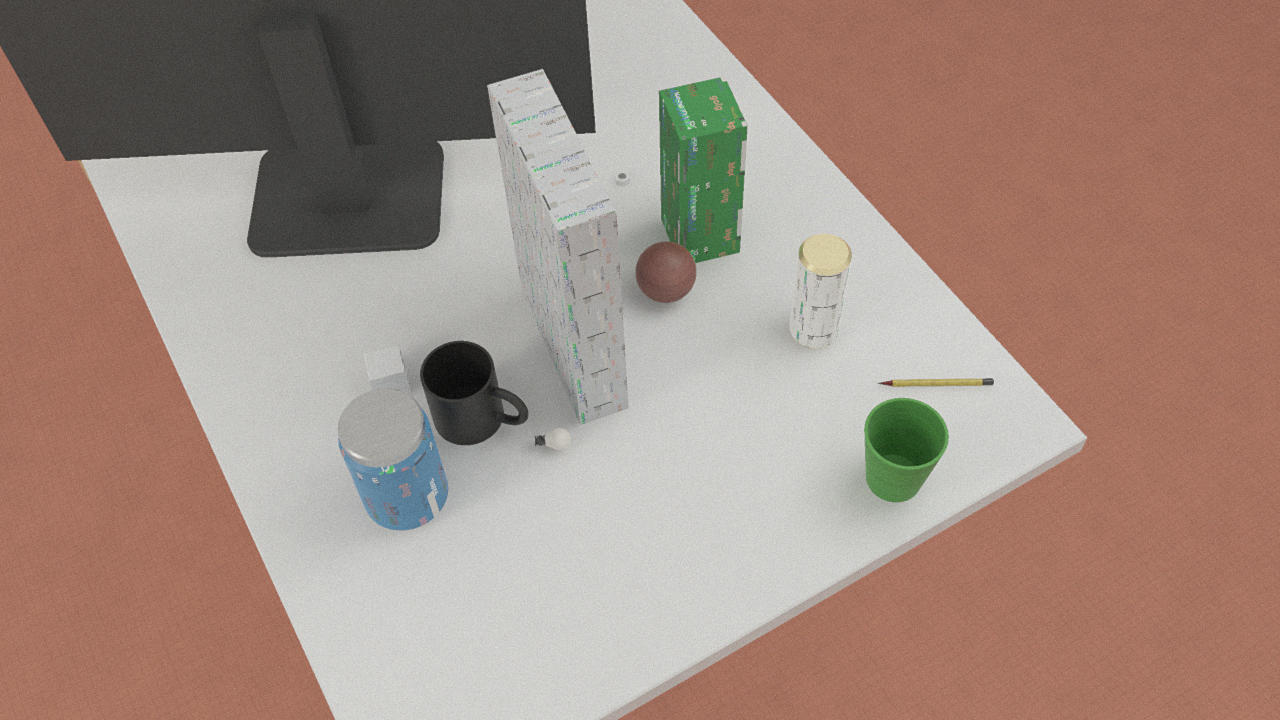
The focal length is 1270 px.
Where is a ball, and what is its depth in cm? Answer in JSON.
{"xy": [666, 272], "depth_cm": 134.8}
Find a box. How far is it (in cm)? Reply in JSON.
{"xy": [702, 167], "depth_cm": 130.3}
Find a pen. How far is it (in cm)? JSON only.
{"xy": [939, 382], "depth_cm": 132.2}
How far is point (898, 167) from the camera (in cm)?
249.5
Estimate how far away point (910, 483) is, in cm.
120.8
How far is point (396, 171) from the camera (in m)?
1.508
